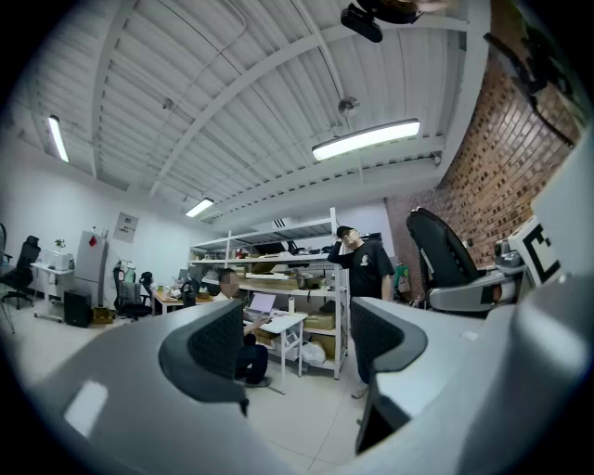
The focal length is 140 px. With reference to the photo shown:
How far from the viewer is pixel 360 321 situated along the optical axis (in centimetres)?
9.5

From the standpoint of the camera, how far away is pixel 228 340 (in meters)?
0.080

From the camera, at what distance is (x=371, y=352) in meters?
0.077

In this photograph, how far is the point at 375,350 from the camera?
0.239ft
